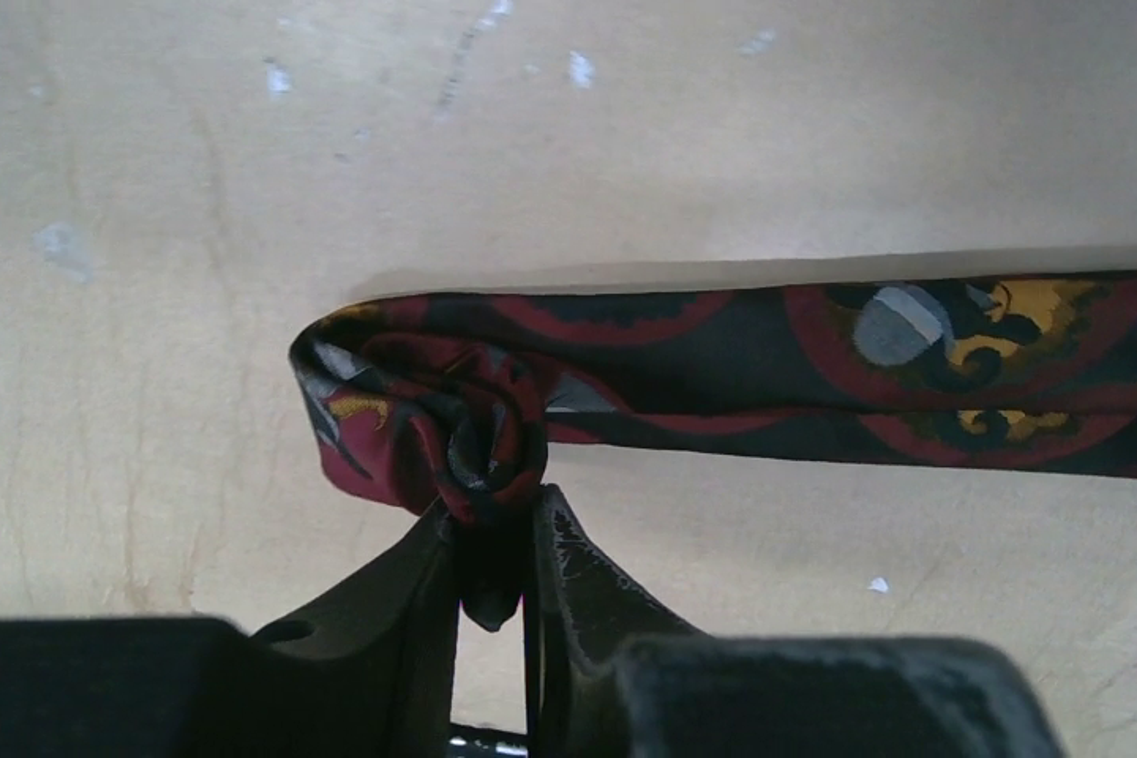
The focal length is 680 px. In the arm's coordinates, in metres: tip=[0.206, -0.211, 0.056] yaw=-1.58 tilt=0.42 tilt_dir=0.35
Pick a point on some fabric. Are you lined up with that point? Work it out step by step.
Fabric: at (998, 371)
Spot straight below the gripper: (506, 500)
Error right in the image ≈ 0.107 m
Error up in the image ≈ 0.025 m
Image right, in the arm's axes = (cos(yaw), sin(yaw)) = (cos(-1.58), sin(-1.58)) = (-0.009, -1.000)
Image up, in the arm's axes = (-sin(yaw), cos(yaw)) = (1.000, -0.009)
Move = error right × image right + error up × image up = 0.107 × (-0.009, -1.000) + 0.025 × (1.000, -0.009) = (0.024, -0.107) m
Goal = tip + move = (0.206, -0.211) + (0.024, -0.107) = (0.230, -0.318) m
Distance to move = √(0.024² + (-0.107)²) = 0.110 m
Lined up (within 0.02 m)? 0.110 ≥ 0.02, so no
